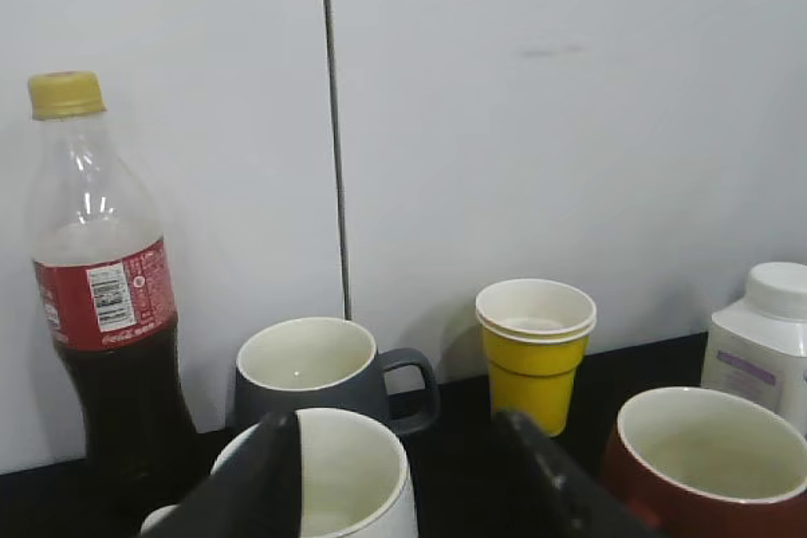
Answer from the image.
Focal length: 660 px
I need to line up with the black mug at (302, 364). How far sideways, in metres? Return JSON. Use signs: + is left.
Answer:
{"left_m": 0.048}
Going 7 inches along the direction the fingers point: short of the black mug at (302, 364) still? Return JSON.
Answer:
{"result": true}
